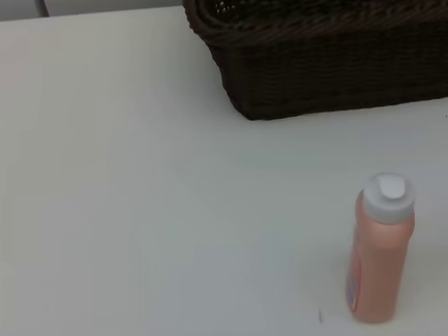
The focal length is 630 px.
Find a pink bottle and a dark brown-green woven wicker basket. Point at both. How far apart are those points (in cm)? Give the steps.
Pink bottle: at (386, 204), depth ≈ 34.1 cm
Dark brown-green woven wicker basket: at (292, 57), depth ≈ 50.4 cm
Difference across the image ≈ 13.7 cm
Depth difference = 50.4 − 34.1 = 16.3 cm
Distance = √(difference across the image² + depth difference²) = √(13.7² + 16.3²) = 21.3 cm
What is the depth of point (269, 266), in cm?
45.8
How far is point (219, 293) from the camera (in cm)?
44.3
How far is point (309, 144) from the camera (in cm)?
54.2
